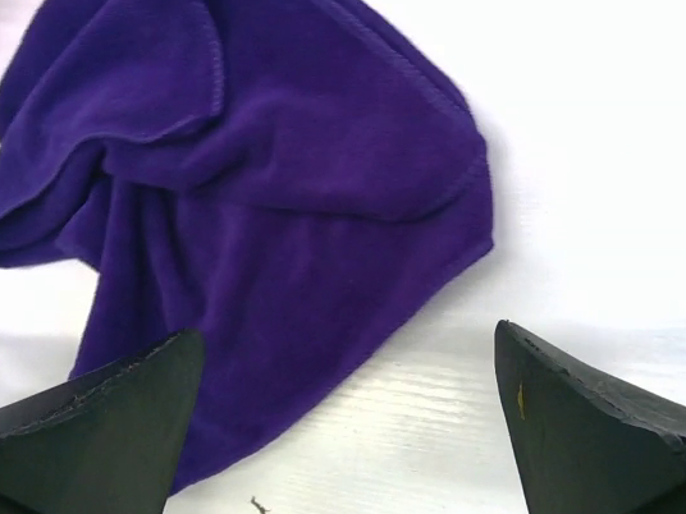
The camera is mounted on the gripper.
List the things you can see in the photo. purple cloth, white surface, two dark gripper fingers
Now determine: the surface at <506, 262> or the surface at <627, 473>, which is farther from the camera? The surface at <506, 262>.
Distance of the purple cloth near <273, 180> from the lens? 24.9 centimeters.
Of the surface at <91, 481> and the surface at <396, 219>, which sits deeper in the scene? The surface at <396, 219>.
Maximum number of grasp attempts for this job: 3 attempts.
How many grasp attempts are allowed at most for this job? At most 3 attempts are allowed.
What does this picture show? A folded, rumpled purple cloth lies on a white surface, with two dark gripper fingers at the bottom of the view.
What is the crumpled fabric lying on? The fabric is lying on a white surface.
